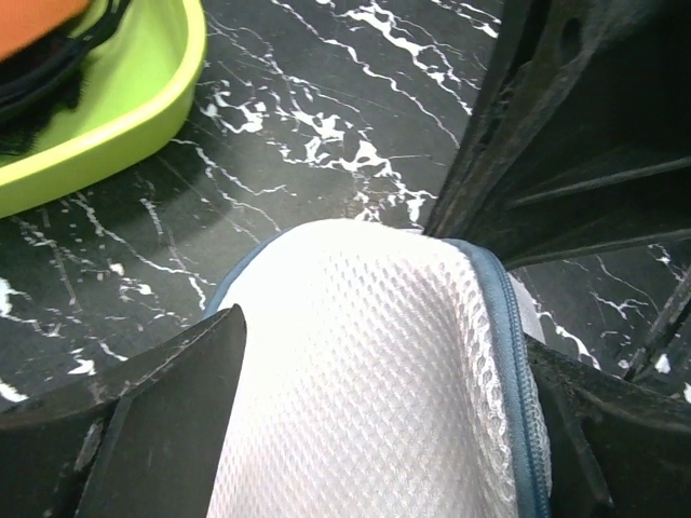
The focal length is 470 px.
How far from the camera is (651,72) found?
0.335 ft

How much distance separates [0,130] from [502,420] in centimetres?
32.5

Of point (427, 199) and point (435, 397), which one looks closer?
point (435, 397)

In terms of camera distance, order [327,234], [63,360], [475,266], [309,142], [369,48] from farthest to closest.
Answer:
[369,48]
[309,142]
[63,360]
[327,234]
[475,266]

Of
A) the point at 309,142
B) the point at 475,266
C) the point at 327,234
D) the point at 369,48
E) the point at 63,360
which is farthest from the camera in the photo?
the point at 369,48

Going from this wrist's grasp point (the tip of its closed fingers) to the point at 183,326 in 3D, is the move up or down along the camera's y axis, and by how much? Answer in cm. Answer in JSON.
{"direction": "down", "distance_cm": 2.2}

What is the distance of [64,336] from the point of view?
28.5 centimetres

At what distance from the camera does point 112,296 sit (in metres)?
0.293

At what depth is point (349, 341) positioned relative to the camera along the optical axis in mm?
131

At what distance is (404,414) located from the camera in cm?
11.9

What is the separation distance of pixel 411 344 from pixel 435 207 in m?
0.047

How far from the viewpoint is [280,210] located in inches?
12.49

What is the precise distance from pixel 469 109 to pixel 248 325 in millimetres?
269

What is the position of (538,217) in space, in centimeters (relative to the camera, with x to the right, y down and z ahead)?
(5.4, -1.2, 12.8)

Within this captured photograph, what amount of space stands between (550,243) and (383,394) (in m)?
0.064

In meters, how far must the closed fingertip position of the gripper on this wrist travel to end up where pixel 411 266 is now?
0.036

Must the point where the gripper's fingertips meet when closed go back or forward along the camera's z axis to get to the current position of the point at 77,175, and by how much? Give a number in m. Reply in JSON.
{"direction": "forward", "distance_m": 0.117}

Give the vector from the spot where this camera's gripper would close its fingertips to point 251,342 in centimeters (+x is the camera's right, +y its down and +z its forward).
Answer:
(-3.5, 0.7, 0.5)

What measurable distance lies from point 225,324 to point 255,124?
22.8 cm

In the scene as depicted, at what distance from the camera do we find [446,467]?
10.9cm

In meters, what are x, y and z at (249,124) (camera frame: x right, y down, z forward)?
(-0.066, -0.094, 0.329)

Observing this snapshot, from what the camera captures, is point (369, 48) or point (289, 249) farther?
point (369, 48)

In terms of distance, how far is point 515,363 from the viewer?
9.7 cm

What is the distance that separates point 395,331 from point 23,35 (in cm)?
31.0

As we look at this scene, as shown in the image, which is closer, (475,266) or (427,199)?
(475,266)

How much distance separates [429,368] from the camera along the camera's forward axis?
11.6 centimetres

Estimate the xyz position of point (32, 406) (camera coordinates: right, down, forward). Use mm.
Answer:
(-51, 24, 78)
